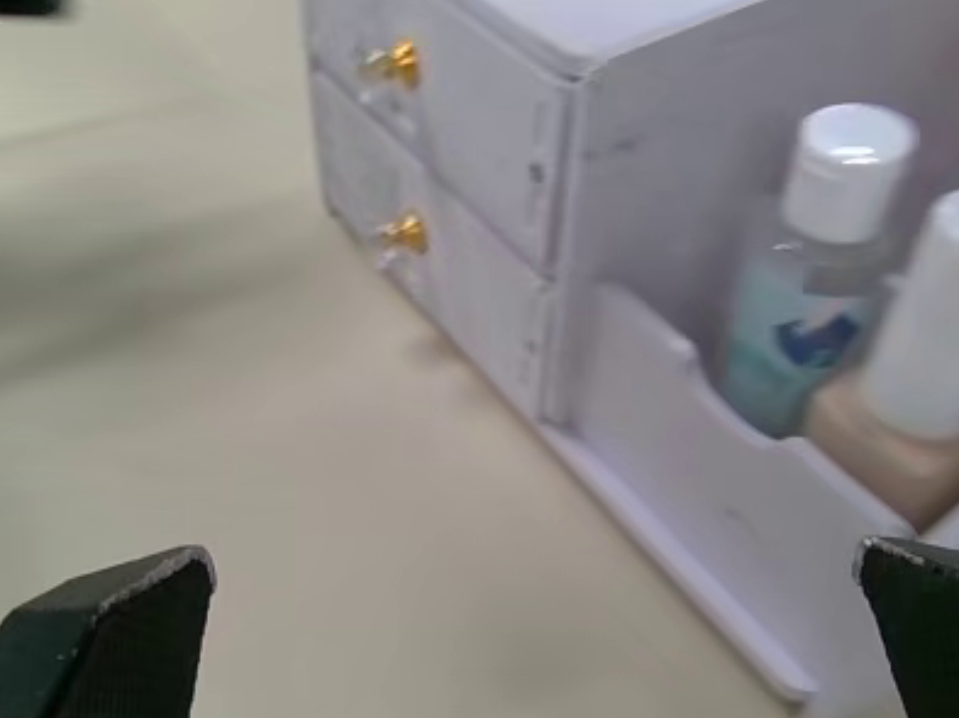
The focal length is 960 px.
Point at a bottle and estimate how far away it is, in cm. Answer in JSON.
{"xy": [818, 257], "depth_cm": 20.7}
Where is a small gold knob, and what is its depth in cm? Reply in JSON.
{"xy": [394, 62], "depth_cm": 26.6}
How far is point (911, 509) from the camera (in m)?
0.201
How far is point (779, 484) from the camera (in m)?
0.213
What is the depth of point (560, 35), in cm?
21.0
